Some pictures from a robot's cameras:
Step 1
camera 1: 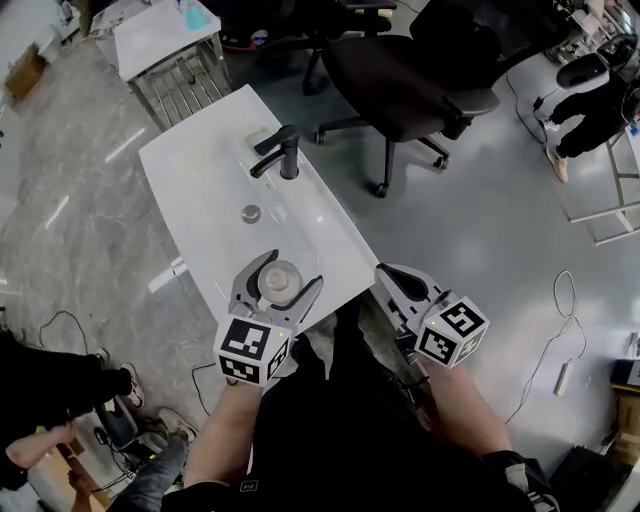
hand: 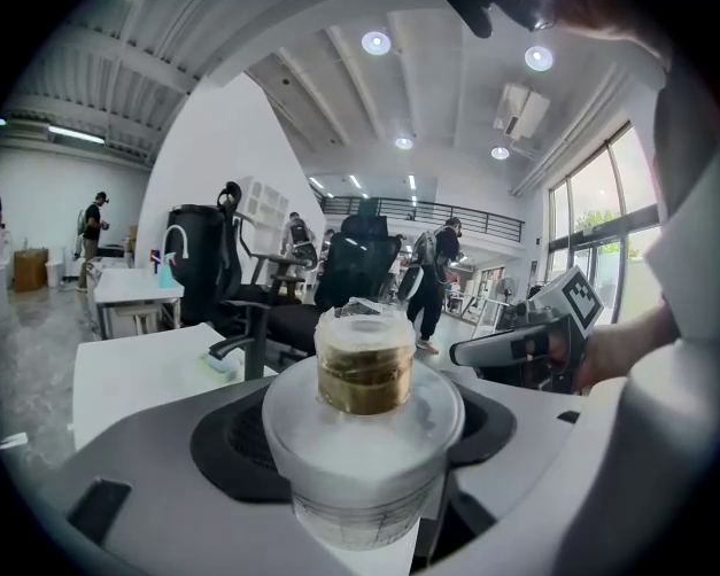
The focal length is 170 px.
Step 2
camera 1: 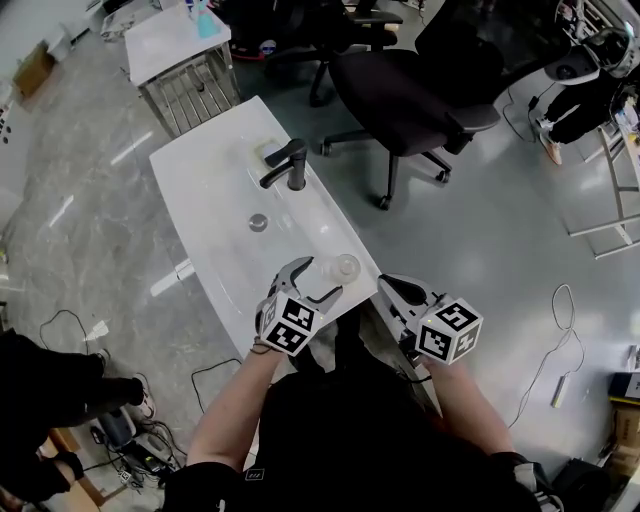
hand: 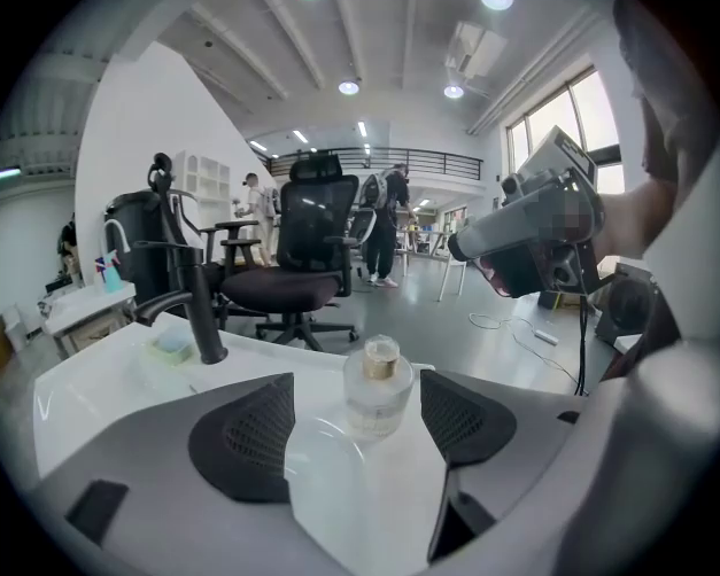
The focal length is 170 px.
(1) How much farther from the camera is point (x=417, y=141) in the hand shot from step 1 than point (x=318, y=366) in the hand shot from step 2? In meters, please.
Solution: 4.49 m
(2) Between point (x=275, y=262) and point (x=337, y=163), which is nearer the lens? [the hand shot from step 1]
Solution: point (x=275, y=262)
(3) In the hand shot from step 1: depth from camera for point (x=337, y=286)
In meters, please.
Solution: 1.14 m
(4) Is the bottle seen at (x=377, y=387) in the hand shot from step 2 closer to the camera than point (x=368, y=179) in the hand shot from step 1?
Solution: yes
